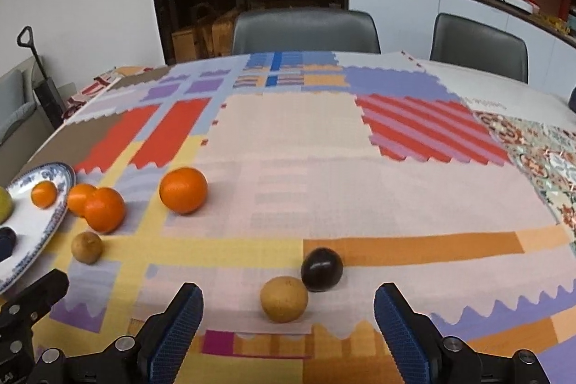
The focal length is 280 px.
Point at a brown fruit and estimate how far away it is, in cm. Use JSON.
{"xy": [86, 248], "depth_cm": 17.7}
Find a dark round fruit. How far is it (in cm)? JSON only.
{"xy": [321, 273], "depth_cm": 16.2}
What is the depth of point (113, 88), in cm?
52.6
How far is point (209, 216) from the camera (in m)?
0.222
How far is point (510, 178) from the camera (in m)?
0.247
